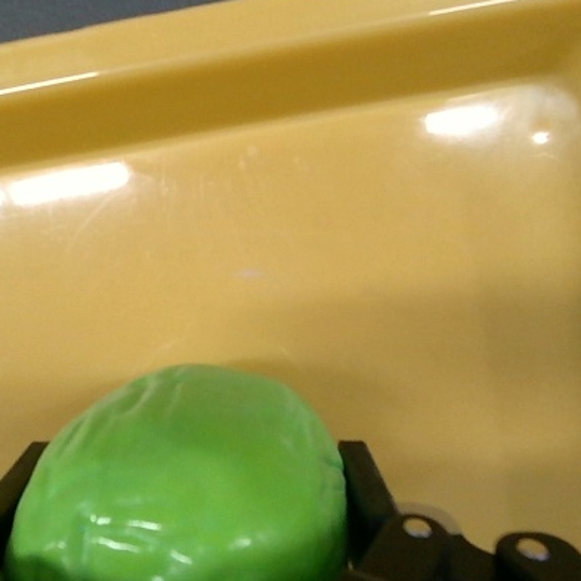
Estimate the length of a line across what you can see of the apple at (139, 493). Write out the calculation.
Actual size ≈ 6.5 cm
Edges: (24, 493), (345, 493)
Apparent size = 345 - 24 = 321 px
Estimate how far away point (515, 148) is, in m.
0.161
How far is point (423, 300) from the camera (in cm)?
16.4
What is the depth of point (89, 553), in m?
0.100
